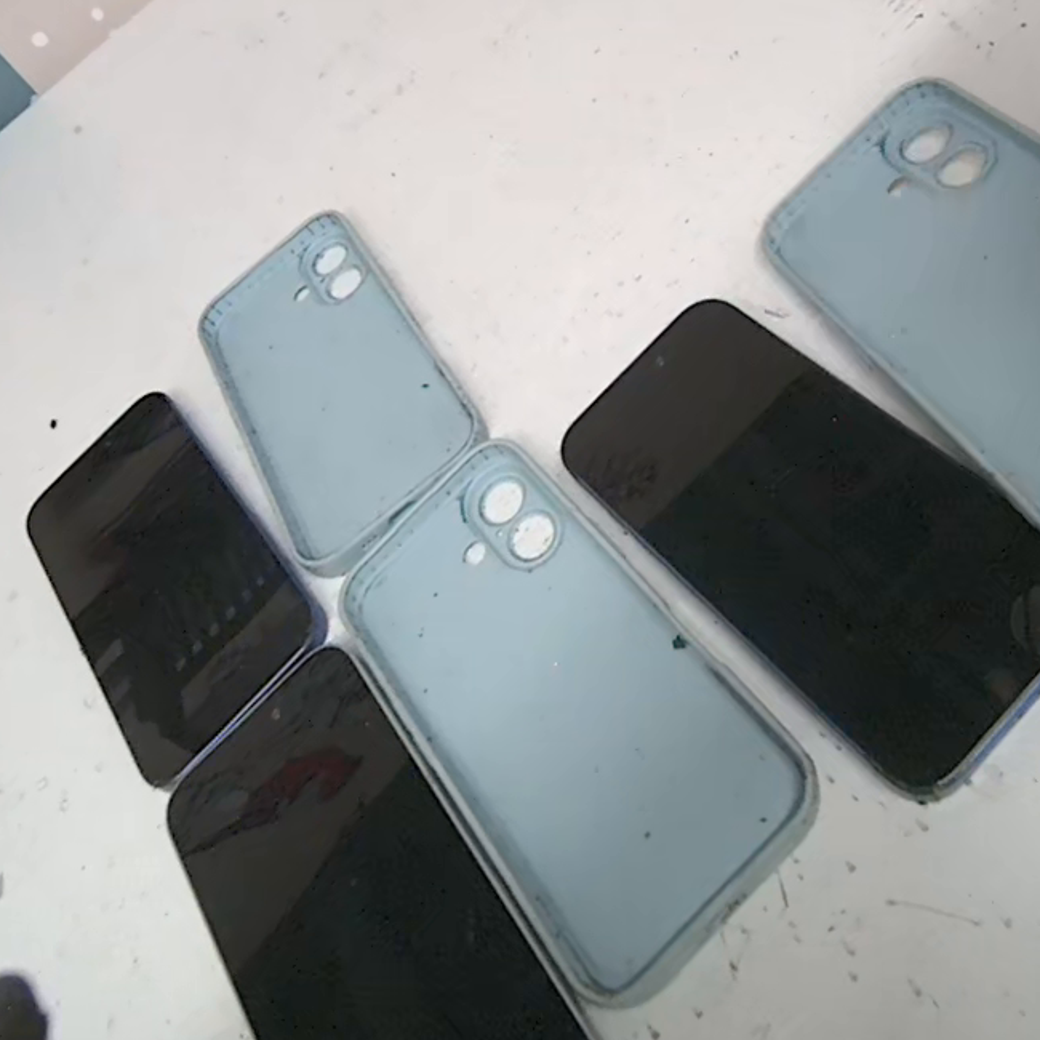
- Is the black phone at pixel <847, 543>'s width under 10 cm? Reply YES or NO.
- YES
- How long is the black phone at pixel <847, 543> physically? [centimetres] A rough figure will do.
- ~14 cm
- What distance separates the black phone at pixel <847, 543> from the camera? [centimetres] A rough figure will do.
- ~29 cm
